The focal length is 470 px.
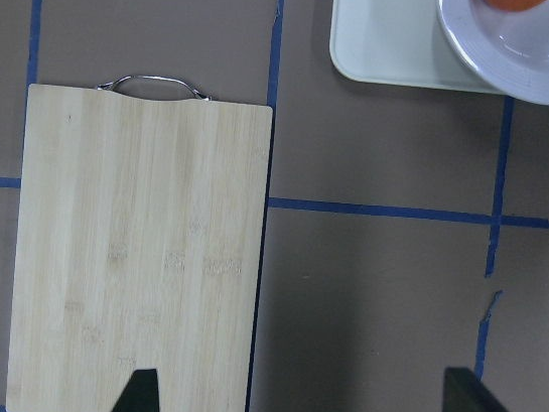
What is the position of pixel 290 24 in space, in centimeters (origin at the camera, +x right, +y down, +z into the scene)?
(1.6, -18.1, 46.8)

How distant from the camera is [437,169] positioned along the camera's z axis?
1.578ft

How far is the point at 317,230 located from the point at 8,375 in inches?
13.79

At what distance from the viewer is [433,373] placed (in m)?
0.490

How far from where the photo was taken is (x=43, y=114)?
0.459m

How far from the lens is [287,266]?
1.570ft

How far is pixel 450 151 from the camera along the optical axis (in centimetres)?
48.1

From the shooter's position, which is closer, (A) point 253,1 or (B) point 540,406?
(A) point 253,1

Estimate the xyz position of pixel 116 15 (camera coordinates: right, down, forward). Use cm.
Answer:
(-15.7, -18.9, 46.1)

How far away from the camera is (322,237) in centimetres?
47.9

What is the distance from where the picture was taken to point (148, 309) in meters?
0.469

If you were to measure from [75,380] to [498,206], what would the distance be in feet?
1.540

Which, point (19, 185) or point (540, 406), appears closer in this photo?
point (19, 185)

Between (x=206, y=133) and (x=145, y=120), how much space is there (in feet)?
0.202

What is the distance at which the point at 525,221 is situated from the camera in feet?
1.597

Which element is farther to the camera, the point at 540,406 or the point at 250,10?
the point at 540,406

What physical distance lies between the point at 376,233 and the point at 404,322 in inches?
3.87

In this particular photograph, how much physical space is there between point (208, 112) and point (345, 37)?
15.5 centimetres

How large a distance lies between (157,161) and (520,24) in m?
0.389

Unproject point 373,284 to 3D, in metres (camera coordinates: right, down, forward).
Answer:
(0.102, 0.081, 0.483)

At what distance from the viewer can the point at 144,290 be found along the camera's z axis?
468 mm
